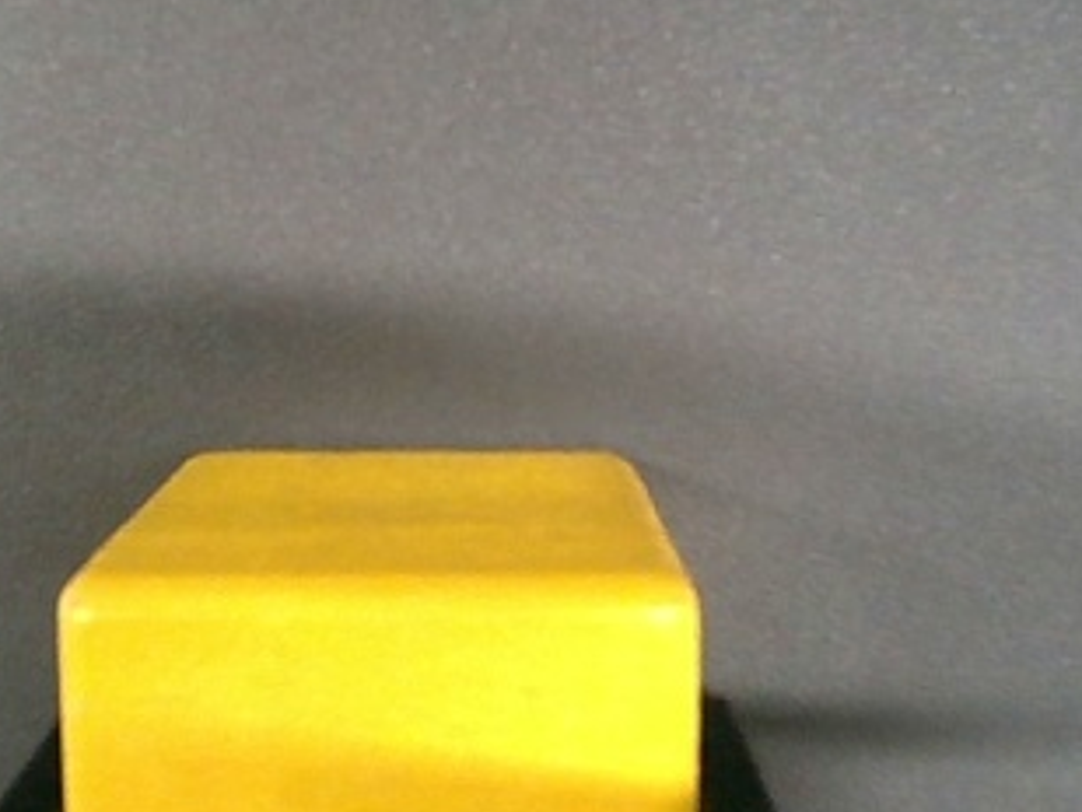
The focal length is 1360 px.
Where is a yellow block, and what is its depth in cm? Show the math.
Pixel: (386, 687)
Endpoints: (68, 792), (695, 792)
Apparent size = 695 − 68 = 627 px
True size ≈ 4.9 cm
Depth = focal length × true size / apparent size = 1360 × 4.9 / 627 = 10.6 cm
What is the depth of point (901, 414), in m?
0.152
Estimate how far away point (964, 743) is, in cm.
15.5
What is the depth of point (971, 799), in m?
0.156
